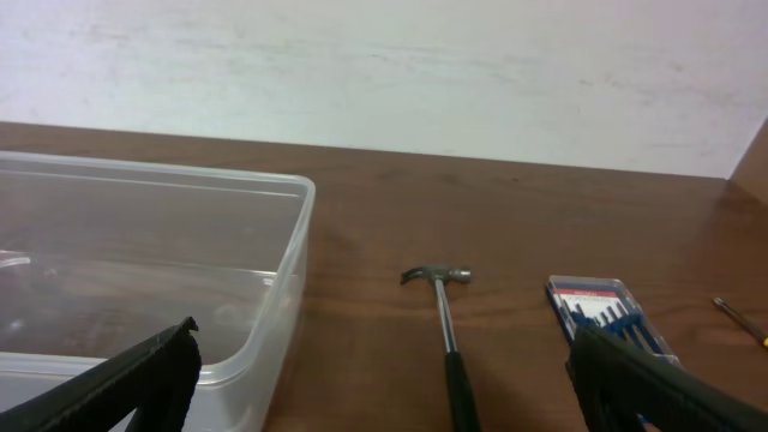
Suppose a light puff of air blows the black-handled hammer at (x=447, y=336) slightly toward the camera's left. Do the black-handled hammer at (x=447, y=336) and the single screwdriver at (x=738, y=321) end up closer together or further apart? further apart
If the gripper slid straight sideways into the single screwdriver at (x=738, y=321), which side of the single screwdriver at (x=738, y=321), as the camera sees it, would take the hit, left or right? left
